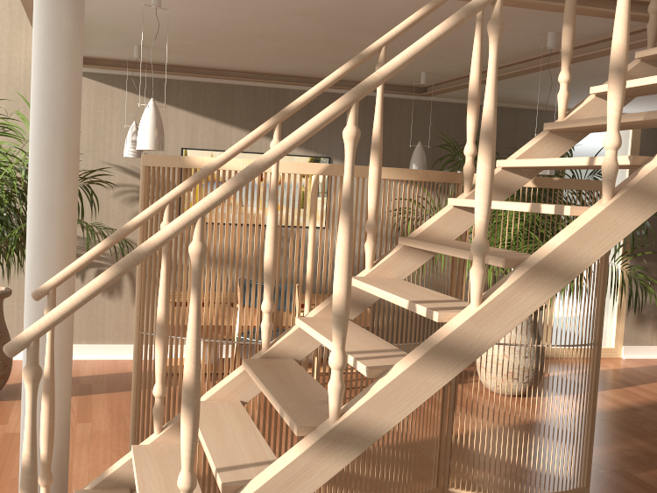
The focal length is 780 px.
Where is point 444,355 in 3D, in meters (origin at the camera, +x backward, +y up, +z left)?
(-2.30, -0.32, -0.34)

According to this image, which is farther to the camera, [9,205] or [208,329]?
[208,329]

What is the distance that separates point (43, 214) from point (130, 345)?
3606 mm

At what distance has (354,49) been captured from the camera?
17.2 feet

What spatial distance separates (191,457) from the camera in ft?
6.96

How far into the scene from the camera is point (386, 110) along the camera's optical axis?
699cm

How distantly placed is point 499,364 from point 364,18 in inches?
117

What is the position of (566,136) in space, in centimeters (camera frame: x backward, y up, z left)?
(-341, 48, -102)

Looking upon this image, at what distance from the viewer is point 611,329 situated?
7.89 metres

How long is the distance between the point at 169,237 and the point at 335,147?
492cm

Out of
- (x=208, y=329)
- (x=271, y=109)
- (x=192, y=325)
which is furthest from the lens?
(x=271, y=109)

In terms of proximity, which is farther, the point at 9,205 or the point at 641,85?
the point at 9,205

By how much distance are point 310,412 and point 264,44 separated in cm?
339

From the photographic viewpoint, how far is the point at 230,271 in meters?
3.27

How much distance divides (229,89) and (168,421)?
3.83 metres

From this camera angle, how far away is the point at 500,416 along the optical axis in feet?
18.2

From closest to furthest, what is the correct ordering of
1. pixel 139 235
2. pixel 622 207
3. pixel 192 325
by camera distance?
pixel 192 325 → pixel 622 207 → pixel 139 235

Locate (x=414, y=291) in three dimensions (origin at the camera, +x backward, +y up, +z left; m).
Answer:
(-2.84, -0.16, -0.31)

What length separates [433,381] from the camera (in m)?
2.30

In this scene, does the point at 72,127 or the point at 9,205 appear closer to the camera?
the point at 72,127

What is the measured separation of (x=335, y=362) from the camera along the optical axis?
2217mm

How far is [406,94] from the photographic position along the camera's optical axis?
6.93 meters

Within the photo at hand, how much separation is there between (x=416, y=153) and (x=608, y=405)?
2411 mm
